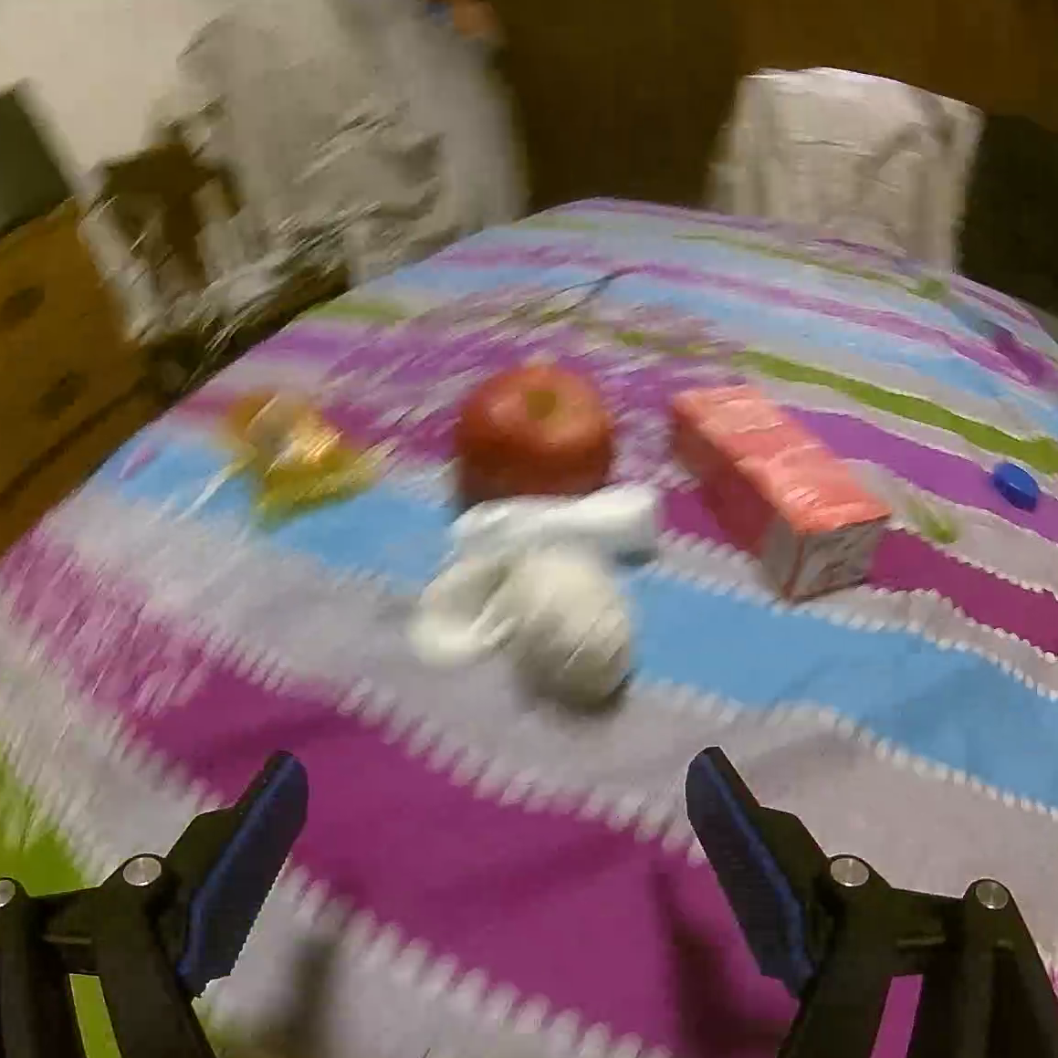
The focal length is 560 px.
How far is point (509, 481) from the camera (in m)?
0.249
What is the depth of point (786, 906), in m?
0.066
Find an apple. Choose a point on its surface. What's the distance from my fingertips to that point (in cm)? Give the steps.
Where the fingertips would meet: pixel (500, 760), depth ≈ 12.9 cm
Apple: pixel (535, 433), depth ≈ 24.3 cm
Forward = object depth - fingertip depth = 24.3 - 12.9 = 11.4 cm
Right of the fingertips ≈ 1.7 cm
Down from the fingertips ≈ -11.3 cm
Total distance = √(forward² + right² + down²) = √(11.4² + 1.7² + (-11.3)²) = 16.1 cm
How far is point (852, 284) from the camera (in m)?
0.538
